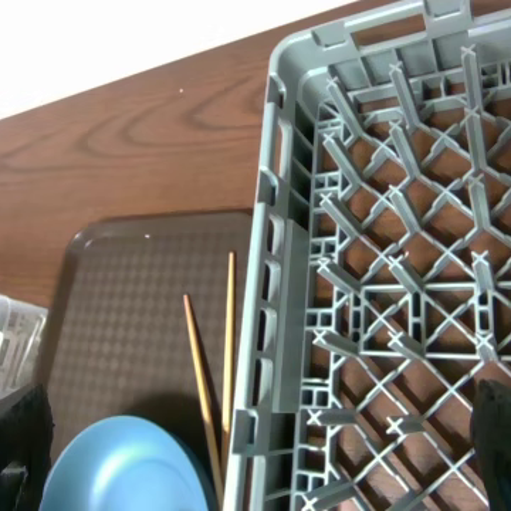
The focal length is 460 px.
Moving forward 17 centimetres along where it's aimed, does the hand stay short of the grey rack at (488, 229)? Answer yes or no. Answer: Yes
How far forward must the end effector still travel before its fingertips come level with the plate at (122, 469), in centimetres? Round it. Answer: 25 centimetres
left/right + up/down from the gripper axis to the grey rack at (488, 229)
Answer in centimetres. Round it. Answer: 17 centimetres to the right, then 6 centimetres down
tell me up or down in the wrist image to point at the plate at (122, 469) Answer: Down
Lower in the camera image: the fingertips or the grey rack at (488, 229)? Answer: The fingertips
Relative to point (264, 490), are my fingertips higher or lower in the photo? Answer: Higher
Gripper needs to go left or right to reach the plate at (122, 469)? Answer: Left
